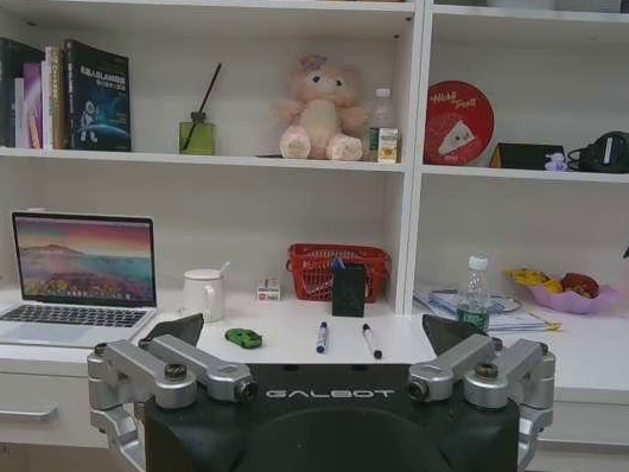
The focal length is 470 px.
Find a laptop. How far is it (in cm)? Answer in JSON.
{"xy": [84, 266], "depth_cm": 97.9}
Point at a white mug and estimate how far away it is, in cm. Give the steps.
Location: (203, 284)
Endpoints: (183, 295), (223, 295)
Size in pixels = 223 - 183 = 40 px
Real size ≈ 8.3 cm
Distance from the camera = focal length * real size / size in pixels = 470 * 8.3 / 40 = 97.5 cm
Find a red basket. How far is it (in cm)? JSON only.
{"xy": [311, 261], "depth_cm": 110.8}
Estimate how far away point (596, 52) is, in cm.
121.2
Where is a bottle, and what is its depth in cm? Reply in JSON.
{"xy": [382, 119], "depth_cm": 111.2}
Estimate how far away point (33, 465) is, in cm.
133.7
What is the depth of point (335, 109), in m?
1.167
